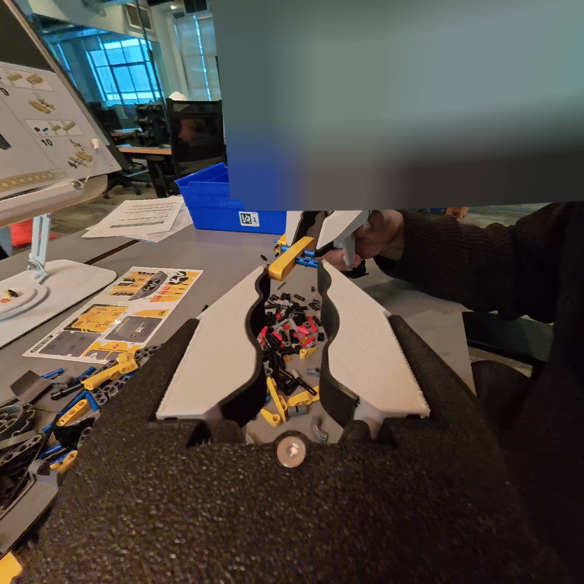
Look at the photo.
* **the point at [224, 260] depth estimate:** 17 inches.
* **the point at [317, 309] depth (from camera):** 13 inches.
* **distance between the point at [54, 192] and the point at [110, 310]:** 6 inches.
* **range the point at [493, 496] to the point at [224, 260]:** 17 inches.
